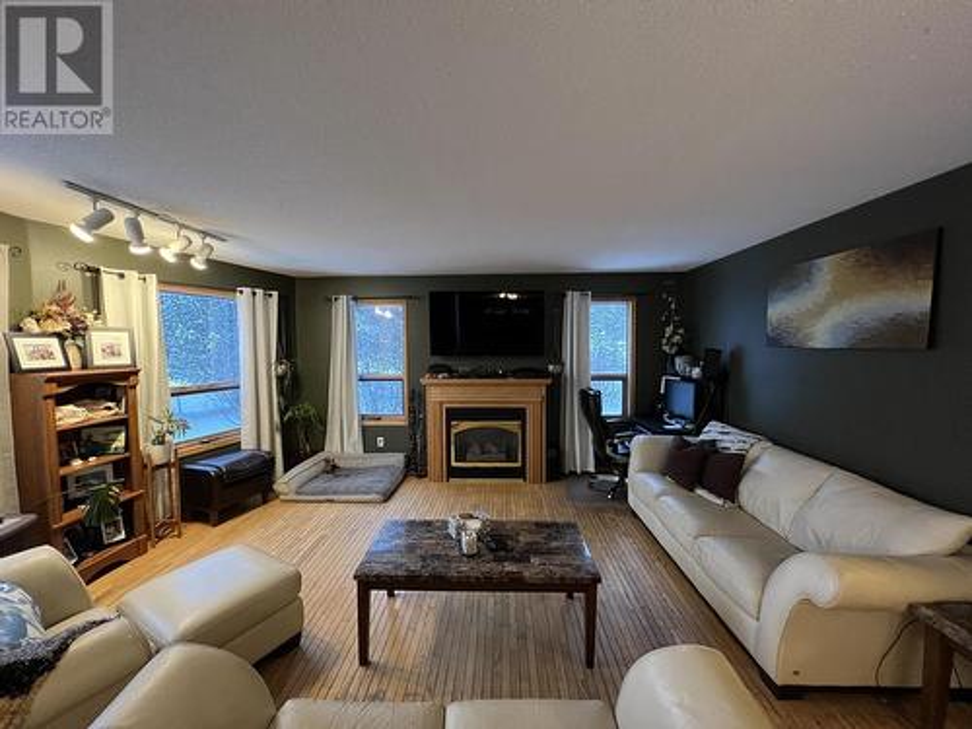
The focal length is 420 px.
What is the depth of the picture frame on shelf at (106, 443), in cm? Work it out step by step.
Endpoints: (79, 443), (127, 438)
Physical size: about 34.7 cm
Size in the image = sqrt((127 - 79)^2 + (443 - 438)^2) = 48 px
Distance = focal length * physical size / size in the image = 420 * 34.7 / 48 = 303.6 cm
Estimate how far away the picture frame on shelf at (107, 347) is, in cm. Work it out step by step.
Endpoints: (85, 347), (133, 347)
Physical size: about 34.6 cm
Size in the image = 133 - 85 = 48 px
Distance = focal length * physical size / size in the image = 420 * 34.6 / 48 = 302.8 cm
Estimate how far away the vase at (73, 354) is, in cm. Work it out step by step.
Endpoints: (71, 338), (77, 369)
Physical size: about 21.5 cm
Size in the image = sqrt((77 - 71)^2 + (369 - 338)^2) = 32 px
Distance = focal length * physical size / size in the image = 420 * 21.5 / 32 = 282.2 cm
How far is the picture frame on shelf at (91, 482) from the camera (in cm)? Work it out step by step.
Endpoints: (63, 491), (113, 471)
Physical size: about 38.0 cm
Size in the image = sqrt((113 - 63)^2 + (491 - 471)^2) = 54 px
Distance = focal length * physical size / size in the image = 420 * 38.0 / 54 = 295.6 cm
